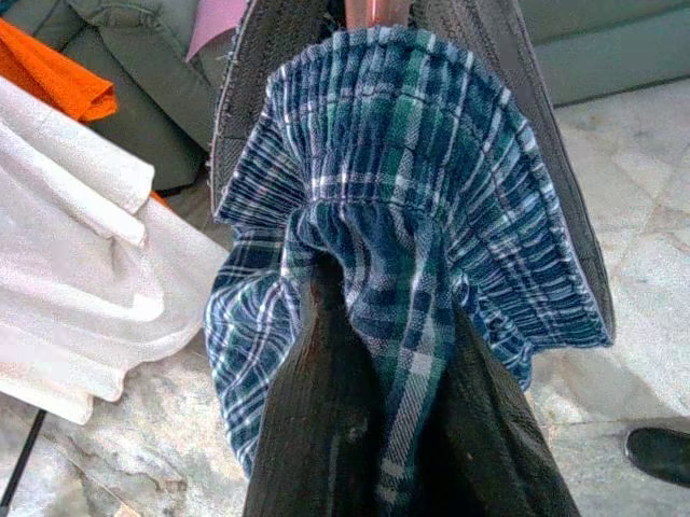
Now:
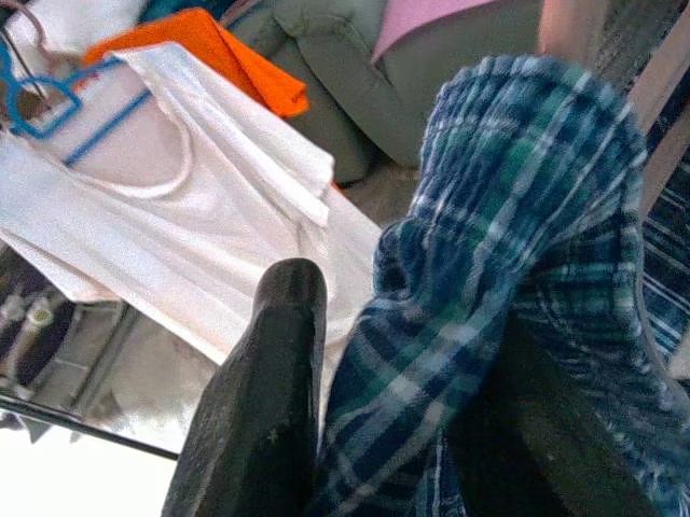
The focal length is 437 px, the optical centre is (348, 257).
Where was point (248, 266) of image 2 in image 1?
[51, 293]
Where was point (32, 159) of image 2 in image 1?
out of view
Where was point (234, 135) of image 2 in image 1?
[11, 142]
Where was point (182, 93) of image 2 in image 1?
out of view
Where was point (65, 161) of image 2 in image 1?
out of view
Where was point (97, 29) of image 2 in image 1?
out of view
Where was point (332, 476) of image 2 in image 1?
on the gripper
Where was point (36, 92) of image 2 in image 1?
out of view
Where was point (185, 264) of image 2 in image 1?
out of view
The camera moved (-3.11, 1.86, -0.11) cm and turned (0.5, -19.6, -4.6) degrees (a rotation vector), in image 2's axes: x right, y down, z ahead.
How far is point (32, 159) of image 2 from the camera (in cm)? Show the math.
Same point in image 1: out of view, so can't triangulate
Depth by eye ≈ 60.0 cm
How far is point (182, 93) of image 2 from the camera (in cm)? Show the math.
Same point in image 1: out of view, so can't triangulate
Depth by eye ≈ 58.6 cm
